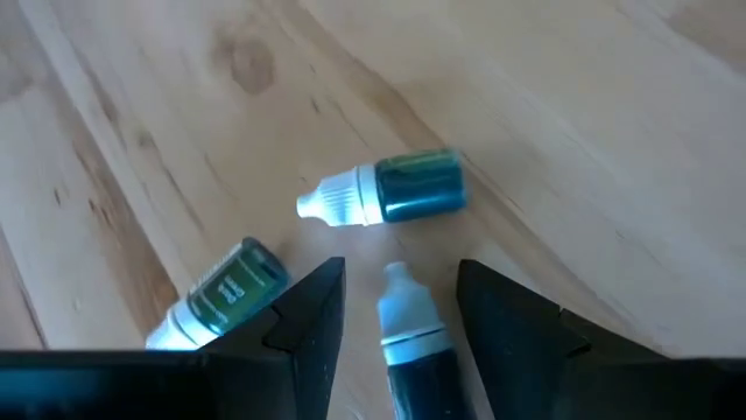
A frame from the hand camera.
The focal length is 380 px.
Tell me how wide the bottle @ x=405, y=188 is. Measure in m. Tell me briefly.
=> Around 0.017 m, I'd say.
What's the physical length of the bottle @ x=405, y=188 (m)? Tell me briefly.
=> My estimate is 0.049 m.
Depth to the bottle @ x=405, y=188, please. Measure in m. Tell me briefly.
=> 0.103 m.
